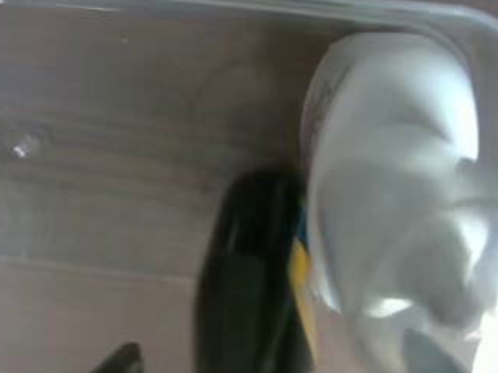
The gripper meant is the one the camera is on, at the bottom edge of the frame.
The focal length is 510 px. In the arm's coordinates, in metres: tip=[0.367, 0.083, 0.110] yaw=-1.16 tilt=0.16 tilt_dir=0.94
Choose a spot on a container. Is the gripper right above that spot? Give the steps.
Container: at (25, 94)
Where the gripper would land: (275, 187)
Error right in the picture ≈ -0.103 m
Error up in the picture ≈ 0.037 m
Picture right, in the arm's axes = (cos(yaw), sin(yaw)) = (cos(-1.16), sin(-1.16)) = (0.399, -0.917)
Picture up, in the arm's axes = (-sin(yaw), cos(yaw)) = (0.917, 0.399)
Move = error right * picture right + error up * picture up = -0.103 * (0.399, -0.917) + 0.037 * (0.917, 0.399) = (-0.007, 0.109) m
Target = tip + move = (0.367, 0.083) + (-0.007, 0.109) = (0.360, 0.192) m
Length of the move = sqrt((-0.007)^2 + 0.109^2) = 0.109 m
Lined up (within 0.02 m)? 0.109 >= 0.02, so no
